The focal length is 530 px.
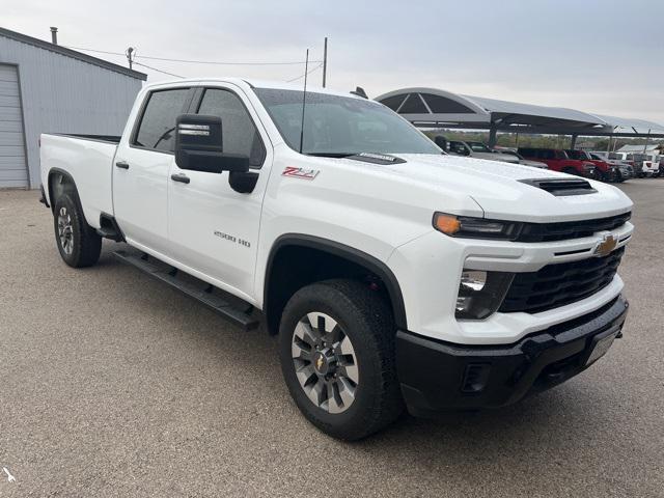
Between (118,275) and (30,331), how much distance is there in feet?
5.47

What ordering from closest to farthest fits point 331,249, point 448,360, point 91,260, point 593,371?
point 448,360 → point 331,249 → point 593,371 → point 91,260

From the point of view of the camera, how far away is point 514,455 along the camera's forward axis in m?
2.90

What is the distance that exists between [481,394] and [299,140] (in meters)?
1.83

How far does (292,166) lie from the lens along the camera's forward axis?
303 centimetres

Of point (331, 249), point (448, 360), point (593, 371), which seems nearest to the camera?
point (448, 360)

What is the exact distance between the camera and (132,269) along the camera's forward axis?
613cm

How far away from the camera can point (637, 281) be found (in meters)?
6.65

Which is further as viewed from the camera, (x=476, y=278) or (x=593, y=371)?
(x=593, y=371)

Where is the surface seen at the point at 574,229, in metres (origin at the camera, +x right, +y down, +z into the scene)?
(1.12, -0.09, 2.48)

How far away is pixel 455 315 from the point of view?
2.34 meters

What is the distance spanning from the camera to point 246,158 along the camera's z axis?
305 centimetres

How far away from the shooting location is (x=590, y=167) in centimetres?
2466

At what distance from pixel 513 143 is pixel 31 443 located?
72200mm

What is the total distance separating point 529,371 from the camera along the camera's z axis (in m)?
2.40

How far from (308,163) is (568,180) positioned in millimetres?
1386

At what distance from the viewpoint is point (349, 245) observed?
2.64 meters

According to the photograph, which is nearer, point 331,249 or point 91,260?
point 331,249

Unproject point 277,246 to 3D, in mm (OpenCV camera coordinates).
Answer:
(-309, -15, 3033)

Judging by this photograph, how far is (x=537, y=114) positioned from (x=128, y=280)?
2314cm

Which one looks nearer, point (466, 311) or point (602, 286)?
point (466, 311)

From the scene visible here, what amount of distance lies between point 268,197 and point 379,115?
148cm

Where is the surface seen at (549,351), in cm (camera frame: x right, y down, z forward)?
(98, 46, 241)
